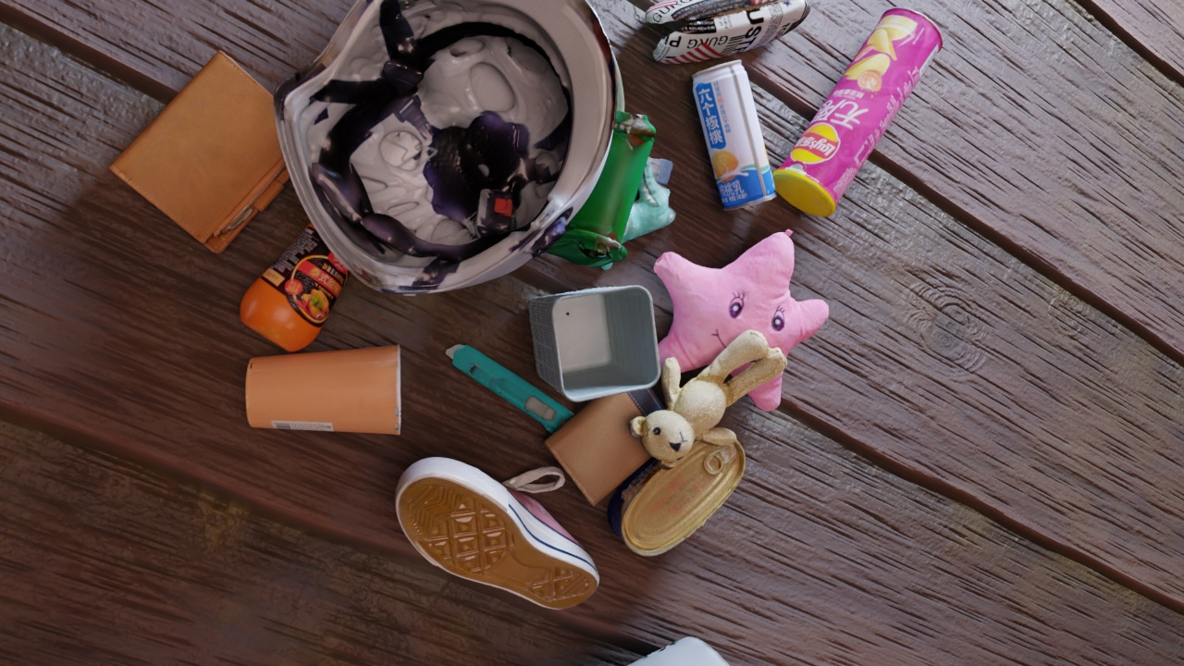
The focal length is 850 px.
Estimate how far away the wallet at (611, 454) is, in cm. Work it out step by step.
Opposite edges: (564, 471), (658, 389)
Physical span parallel to the image plane ~ 12.1 cm
Apparent span = sqrt((658 - 564)**2 + (471 - 389)**2) = 125 px
Depth = focal length * physical span / apparent span = 850 * 12.1 / 125 = 82.3 cm
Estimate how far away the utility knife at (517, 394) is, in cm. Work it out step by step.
Opposite edges: (451, 346), (562, 424)
Physical span parallel to the image plane ~ 12.8 cm
Apparent span = sqrt((562 - 451)**2 + (424 - 346)**2) = 136 px
Depth = focal length * physical span / apparent span = 850 * 12.8 / 136 = 80.0 cm
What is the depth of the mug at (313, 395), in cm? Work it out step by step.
Opposite edges: (244, 390), (401, 390)
Physical span parallel to the image plane ~ 13.3 cm
Apparent span = 401 - 244 = 157 px
Depth = focal length * physical span / apparent span = 850 * 13.3 / 157 = 72.0 cm
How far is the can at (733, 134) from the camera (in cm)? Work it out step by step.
Opposite edges: (715, 65), (750, 205)
Physical span parallel to the image plane ~ 13.9 cm
Apparent span = sqrt((750 - 715)**2 + (205 - 65)**2) = 144 px
Depth = focal length * physical span / apparent span = 850 * 13.9 / 144 = 82.0 cm
